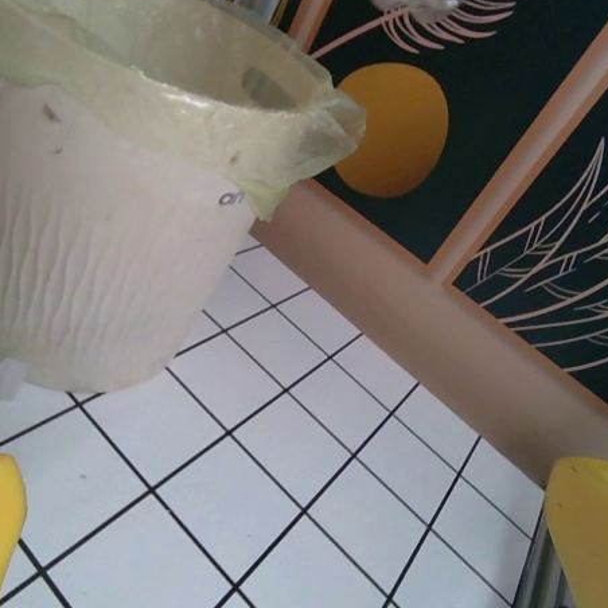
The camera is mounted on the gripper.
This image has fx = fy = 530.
[request] On which side of the bin @ (140, 117) does the gripper appear in the picture, right or left?
[reply] right
[request] Would the gripper fingertips overshoot the bin @ (140, 117) given a forward move of 0.1 m?
[reply] No.
